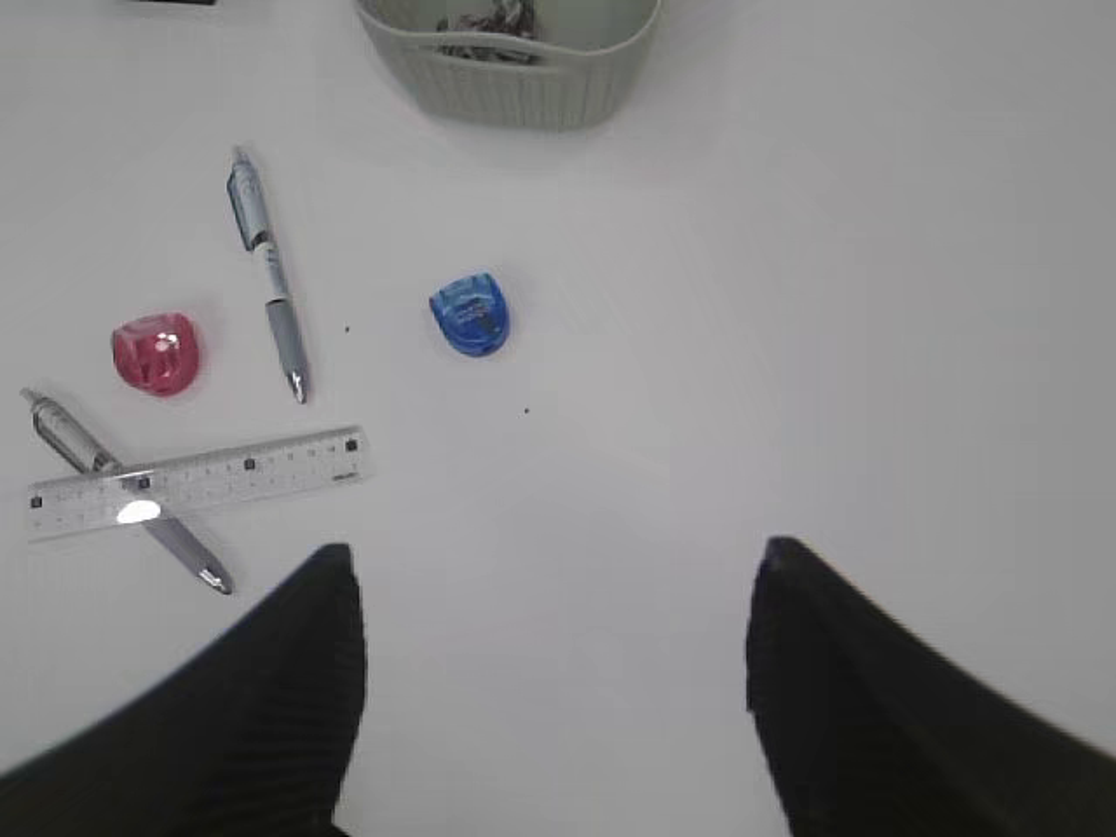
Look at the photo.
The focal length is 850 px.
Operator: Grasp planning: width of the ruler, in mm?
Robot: approximately 27 millimeters
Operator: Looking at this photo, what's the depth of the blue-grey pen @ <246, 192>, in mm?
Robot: approximately 460 millimeters
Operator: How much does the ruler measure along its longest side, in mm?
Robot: approximately 163 millimeters
